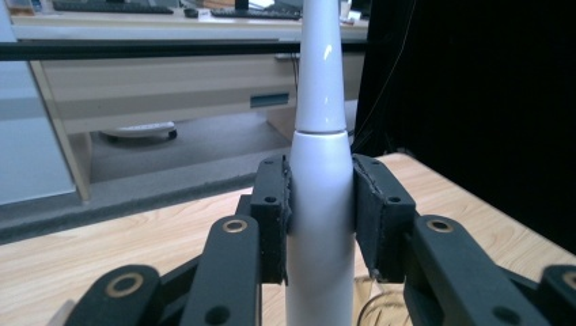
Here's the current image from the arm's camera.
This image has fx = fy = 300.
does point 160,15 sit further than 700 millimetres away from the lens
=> yes
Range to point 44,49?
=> 760 millimetres
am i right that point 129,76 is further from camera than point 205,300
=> yes
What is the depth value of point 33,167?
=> 1087 millimetres
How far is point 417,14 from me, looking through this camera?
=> 1152 millimetres
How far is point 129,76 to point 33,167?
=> 488 millimetres
